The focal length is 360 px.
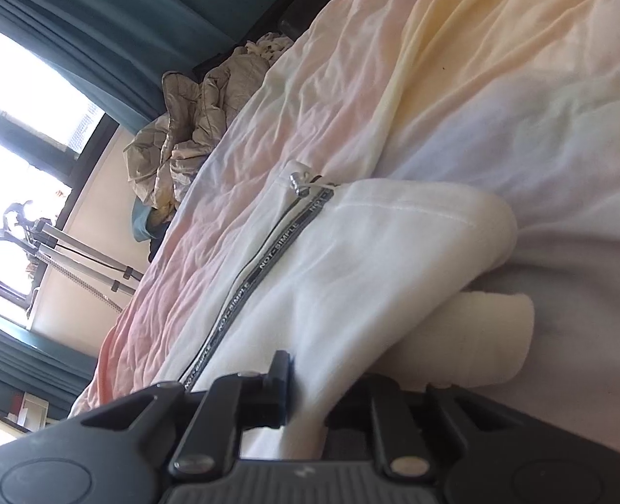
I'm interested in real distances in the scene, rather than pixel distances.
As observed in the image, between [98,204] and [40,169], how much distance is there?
1.266 ft

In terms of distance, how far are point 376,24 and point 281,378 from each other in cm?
41.6

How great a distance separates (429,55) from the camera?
269 millimetres

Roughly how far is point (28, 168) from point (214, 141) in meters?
1.180

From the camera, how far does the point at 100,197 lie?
1.463m

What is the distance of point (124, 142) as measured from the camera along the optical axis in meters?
1.428

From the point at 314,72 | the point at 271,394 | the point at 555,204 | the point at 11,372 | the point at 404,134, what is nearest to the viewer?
the point at 271,394

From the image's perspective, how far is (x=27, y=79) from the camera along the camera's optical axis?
1.208 meters

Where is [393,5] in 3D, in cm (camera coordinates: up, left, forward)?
(30.6, -10.3, 36.9)

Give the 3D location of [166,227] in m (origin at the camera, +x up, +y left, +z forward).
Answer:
(0.097, 0.539, 1.301)

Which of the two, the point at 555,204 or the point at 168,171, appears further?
the point at 168,171

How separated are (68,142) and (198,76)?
746 mm

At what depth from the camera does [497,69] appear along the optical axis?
0.206m

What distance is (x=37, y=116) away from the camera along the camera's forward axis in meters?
1.310

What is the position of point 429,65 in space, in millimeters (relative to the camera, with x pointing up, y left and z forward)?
(158, -101, 268)

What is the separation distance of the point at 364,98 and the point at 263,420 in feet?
0.995

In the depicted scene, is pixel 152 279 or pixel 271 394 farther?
pixel 152 279

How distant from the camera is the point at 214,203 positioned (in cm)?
45.7

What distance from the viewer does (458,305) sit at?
0.104m

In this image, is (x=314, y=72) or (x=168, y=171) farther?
(x=168, y=171)

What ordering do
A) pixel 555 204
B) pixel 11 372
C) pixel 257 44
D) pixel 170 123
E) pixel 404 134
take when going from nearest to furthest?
pixel 555 204
pixel 404 134
pixel 170 123
pixel 257 44
pixel 11 372

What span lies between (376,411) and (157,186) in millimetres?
1207

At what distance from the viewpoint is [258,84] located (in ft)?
3.340
